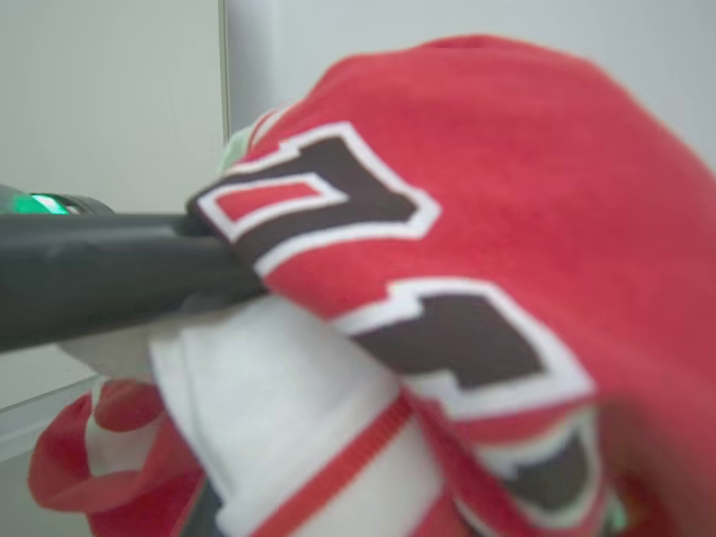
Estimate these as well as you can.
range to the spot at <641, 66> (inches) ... 15
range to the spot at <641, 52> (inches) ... 15
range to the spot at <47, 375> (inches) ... 24
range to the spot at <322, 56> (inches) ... 27
